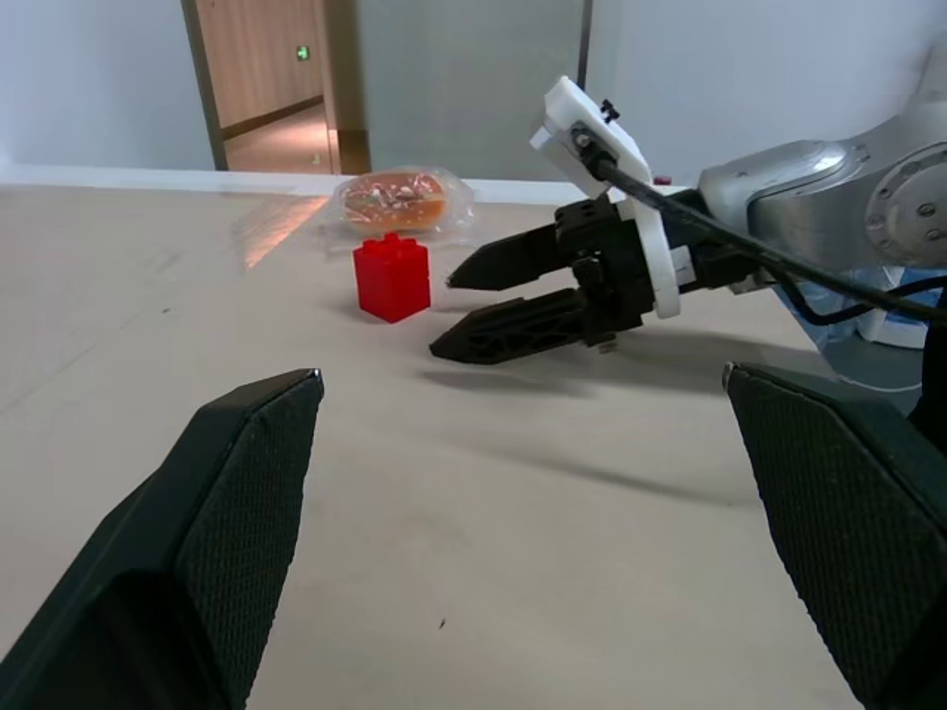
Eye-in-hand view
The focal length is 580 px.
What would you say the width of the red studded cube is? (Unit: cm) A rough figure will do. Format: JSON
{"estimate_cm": 4}
